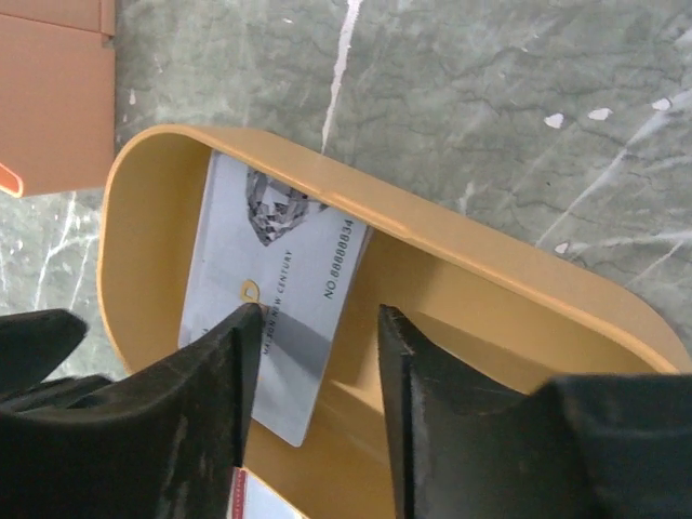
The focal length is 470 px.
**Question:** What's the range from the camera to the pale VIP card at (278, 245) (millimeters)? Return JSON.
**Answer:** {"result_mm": 141}

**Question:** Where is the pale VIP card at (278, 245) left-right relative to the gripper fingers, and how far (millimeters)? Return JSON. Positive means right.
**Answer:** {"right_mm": -13}

